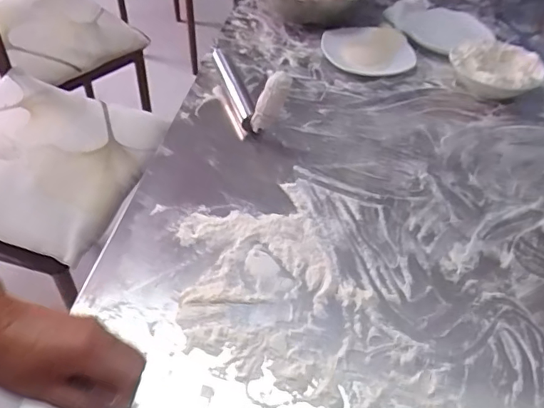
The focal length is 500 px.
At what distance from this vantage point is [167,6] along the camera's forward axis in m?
1.832

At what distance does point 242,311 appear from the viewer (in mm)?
594

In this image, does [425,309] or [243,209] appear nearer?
[425,309]

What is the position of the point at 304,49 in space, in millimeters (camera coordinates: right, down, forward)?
(66, -311, 1006)

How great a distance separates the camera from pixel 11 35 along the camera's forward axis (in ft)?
3.777

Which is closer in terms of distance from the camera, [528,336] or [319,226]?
[528,336]

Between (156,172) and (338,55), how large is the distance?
0.475 meters

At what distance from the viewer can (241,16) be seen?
42.19 inches

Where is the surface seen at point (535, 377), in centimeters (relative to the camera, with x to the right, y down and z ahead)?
(29.5, 19.4, 54.7)

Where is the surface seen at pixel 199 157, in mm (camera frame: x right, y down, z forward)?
(-111, -72, 779)

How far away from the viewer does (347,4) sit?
1.048m

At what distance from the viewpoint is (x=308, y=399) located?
1.717 ft

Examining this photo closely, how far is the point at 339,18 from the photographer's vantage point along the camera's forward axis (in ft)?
3.515

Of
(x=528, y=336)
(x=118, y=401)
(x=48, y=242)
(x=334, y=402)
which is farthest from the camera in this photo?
(x=48, y=242)

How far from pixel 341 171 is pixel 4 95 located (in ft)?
2.223

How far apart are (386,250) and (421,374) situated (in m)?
0.170

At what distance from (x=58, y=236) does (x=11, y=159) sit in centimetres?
18.6

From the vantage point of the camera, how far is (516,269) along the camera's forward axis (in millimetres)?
652

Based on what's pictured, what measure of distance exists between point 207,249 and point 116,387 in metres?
0.309

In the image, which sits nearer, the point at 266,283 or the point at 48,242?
the point at 266,283

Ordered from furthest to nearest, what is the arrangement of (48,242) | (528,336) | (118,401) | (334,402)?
(48,242) > (528,336) > (334,402) > (118,401)

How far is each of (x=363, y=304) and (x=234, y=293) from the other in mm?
158

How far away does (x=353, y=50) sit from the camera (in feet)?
3.342
